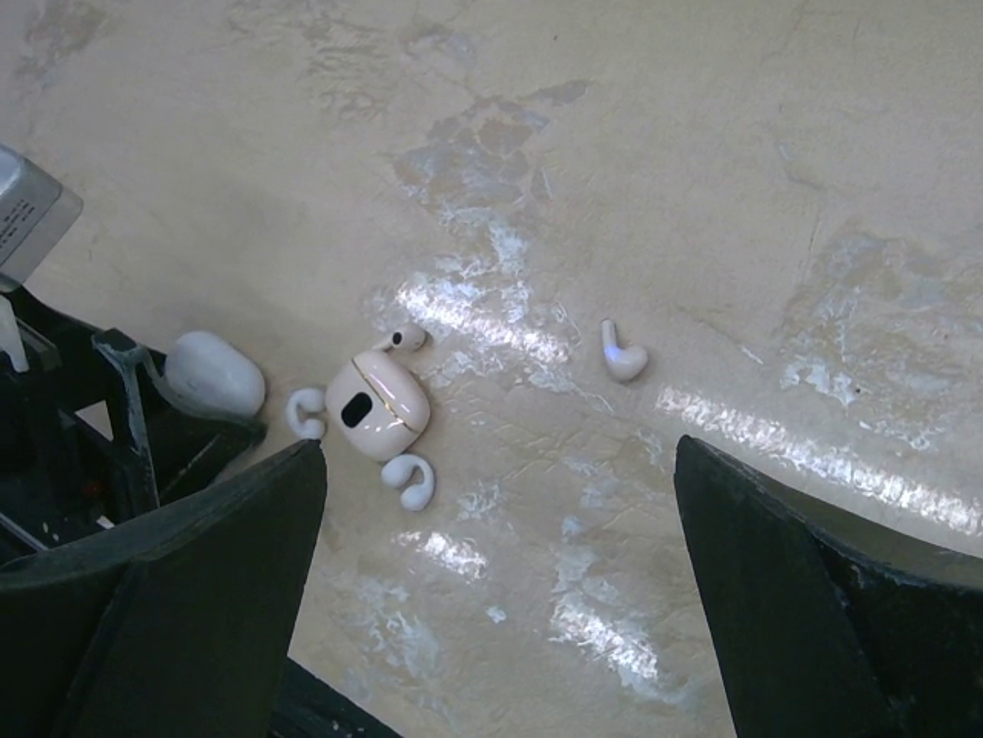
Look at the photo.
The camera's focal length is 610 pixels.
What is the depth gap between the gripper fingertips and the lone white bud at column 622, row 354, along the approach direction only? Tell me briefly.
That'd be 10.1 cm.
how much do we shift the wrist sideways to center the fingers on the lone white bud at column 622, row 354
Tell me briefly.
I'd say 5.5 cm to the right.
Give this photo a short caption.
Earbuds and cases on a worn surface
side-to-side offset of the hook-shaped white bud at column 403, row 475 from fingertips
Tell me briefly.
4.8 cm to the left, more or less.
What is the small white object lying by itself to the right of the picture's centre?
A wireless earbud
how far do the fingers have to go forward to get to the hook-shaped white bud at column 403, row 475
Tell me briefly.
I'd say 7.0 cm.
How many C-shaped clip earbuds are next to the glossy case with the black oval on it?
There are two C-shaped clip earbuds next to it.
